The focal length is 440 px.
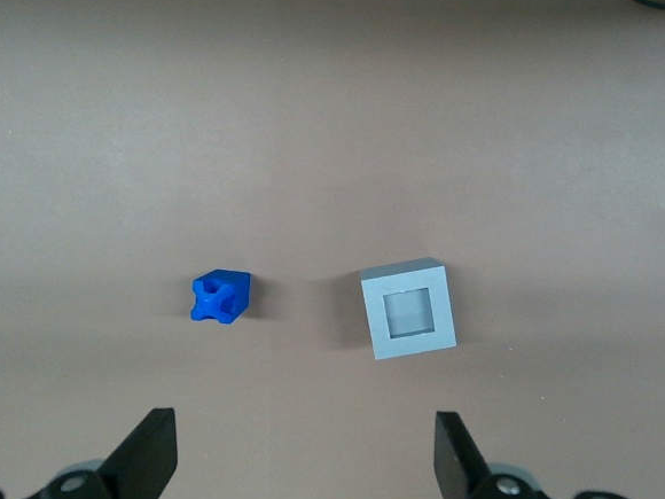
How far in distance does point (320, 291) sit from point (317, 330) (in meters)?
0.051

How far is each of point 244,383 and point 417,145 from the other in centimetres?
37.3

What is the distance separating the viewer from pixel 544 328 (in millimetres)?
551

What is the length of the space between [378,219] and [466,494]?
45.2cm

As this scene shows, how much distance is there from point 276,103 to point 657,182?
1.564 feet

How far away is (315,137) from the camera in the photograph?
54.2 centimetres

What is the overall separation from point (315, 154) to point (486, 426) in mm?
412

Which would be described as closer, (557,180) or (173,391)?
(557,180)

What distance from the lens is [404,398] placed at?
1.855 ft

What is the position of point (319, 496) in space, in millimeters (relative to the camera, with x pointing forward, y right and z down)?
(581, -18, 330)

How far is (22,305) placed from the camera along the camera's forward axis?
1.876 ft

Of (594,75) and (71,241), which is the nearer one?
(594,75)

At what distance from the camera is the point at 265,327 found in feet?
1.852

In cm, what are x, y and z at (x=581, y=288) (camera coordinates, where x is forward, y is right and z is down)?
(54.6, 31.4, 4.9)

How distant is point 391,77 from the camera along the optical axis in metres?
0.533

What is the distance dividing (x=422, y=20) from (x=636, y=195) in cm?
33.9

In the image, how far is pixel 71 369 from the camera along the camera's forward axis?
57.7 centimetres

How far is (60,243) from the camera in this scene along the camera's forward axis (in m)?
0.564

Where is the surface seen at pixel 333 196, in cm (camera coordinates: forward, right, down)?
(54.7, 0.1, -6.5)

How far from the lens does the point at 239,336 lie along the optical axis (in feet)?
1.859
